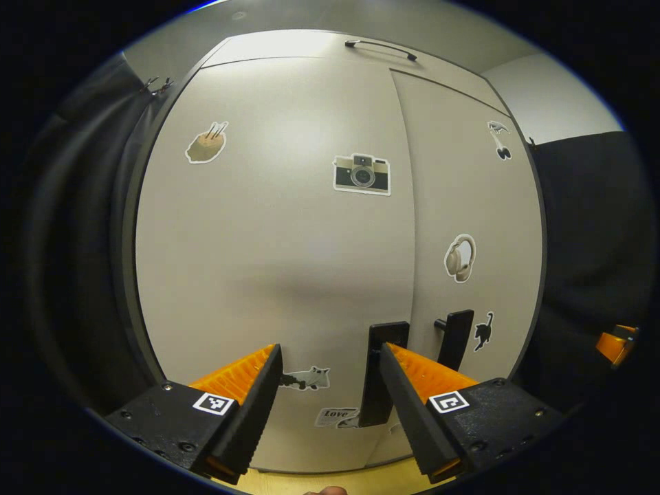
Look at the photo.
Out of the cat sticker at x=484, y=330 and point x=277, y=128, closest to the camera is point x=277, y=128.
Seen from the camera, point x=357, y=377 lies at a depth of 6.5 in.
Seen from the camera, point x=397, y=401 lies at a depth of 3.5 in.
distance from point x=213, y=118 to point x=357, y=377 is roughly 12.0 in
Seen from the camera, point x=213, y=118 lies at a depth of 5.9 in.
Going straight from the cat sticker at x=484, y=330 to point x=290, y=197 covers 10.5 in.
